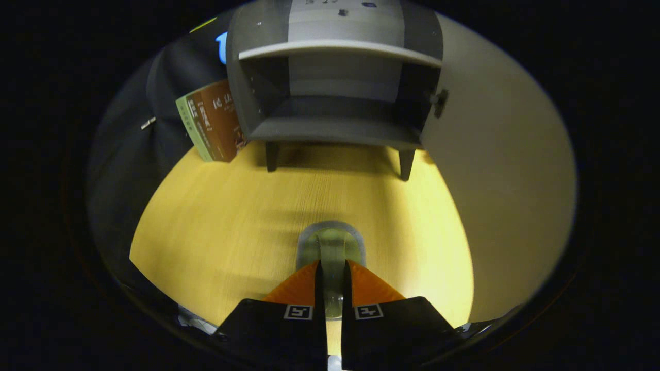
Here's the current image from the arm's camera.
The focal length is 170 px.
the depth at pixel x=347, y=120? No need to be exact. It's roughly 13in from the lens.
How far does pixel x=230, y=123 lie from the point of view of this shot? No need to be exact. Around 15in.
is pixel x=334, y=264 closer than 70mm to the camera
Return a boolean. false
